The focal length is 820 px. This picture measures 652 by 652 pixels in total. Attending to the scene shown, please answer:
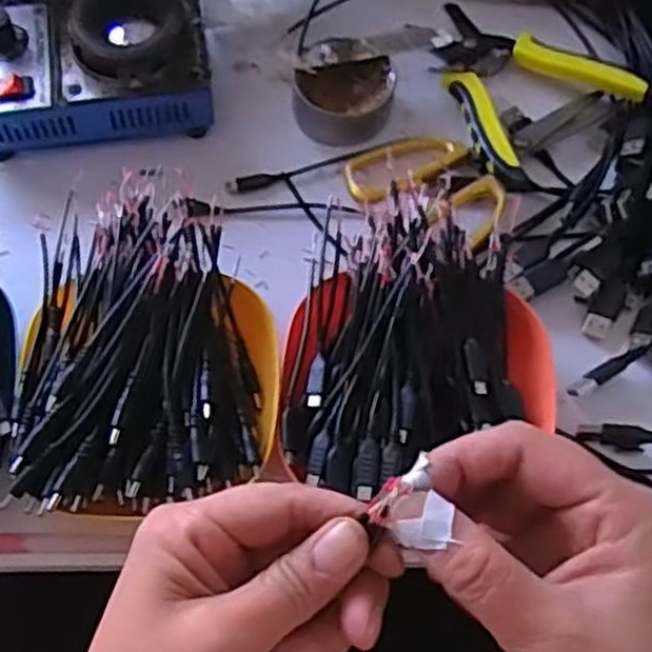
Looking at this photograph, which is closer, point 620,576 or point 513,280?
point 620,576

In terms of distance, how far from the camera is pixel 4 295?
1.441 ft

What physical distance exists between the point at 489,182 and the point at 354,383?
160 millimetres

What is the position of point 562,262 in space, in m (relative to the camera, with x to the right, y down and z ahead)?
(0.132, -0.034, 0.479)

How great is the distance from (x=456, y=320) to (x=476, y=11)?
0.259m

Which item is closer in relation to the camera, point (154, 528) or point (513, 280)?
point (154, 528)

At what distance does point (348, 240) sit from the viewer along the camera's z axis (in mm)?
451

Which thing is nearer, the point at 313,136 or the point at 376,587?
the point at 376,587

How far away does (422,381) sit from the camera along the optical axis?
413 millimetres

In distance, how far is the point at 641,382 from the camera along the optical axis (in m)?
0.459

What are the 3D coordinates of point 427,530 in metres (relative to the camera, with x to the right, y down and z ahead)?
(0.030, 0.062, 0.247)

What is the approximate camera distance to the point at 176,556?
0.830ft

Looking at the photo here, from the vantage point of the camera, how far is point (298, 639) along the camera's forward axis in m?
0.261

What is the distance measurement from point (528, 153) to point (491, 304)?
0.426 ft

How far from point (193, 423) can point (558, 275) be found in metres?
0.225

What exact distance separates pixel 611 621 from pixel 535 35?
17.07 inches

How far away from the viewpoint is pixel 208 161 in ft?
1.696

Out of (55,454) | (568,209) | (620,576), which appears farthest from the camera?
(568,209)

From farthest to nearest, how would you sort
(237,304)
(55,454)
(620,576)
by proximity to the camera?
1. (237,304)
2. (55,454)
3. (620,576)

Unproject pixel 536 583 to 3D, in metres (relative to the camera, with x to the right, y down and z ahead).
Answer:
(0.061, 0.076, 0.240)

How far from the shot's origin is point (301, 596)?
25.0 centimetres

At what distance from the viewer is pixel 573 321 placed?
475 mm

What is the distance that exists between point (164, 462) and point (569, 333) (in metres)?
0.238
